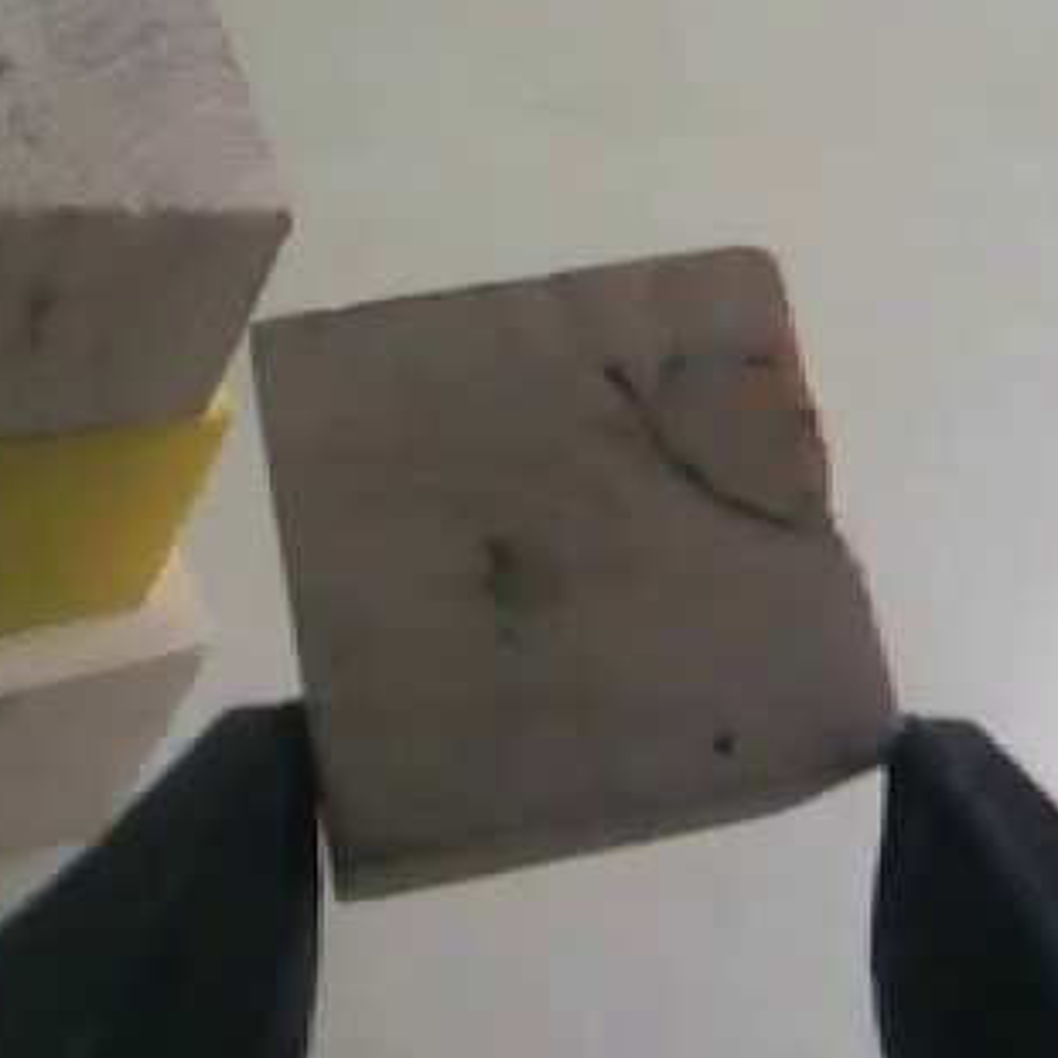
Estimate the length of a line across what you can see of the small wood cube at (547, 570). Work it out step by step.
True size ≈ 3.7 cm
Edge pixels: (290, 613), (835, 522)
Apparent size = √((835 - 290)² + (613 - 522)²) = 553 px
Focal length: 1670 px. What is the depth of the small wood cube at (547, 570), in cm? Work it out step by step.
Distance from the camera = focal length × true size / apparent size = 1670 × 3.7 / 553 = 11.2 cm
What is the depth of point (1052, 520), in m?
0.575
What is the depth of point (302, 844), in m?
0.112
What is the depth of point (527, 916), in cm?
8.7
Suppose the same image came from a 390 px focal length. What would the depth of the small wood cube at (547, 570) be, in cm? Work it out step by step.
Distance from the camera = focal length × true size / apparent size = 390 × 3.7 / 553 = 2.6 cm
